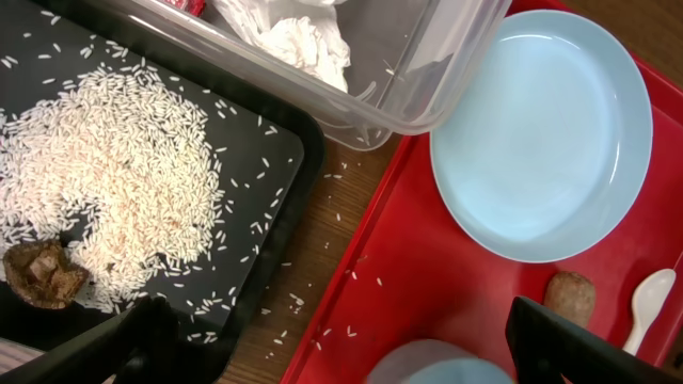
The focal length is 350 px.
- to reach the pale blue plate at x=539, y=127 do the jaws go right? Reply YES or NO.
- YES.
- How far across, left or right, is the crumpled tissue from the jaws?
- 0.033 m left.
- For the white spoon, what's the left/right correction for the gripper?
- 0.269 m right.
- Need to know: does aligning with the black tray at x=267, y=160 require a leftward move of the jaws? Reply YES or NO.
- YES.
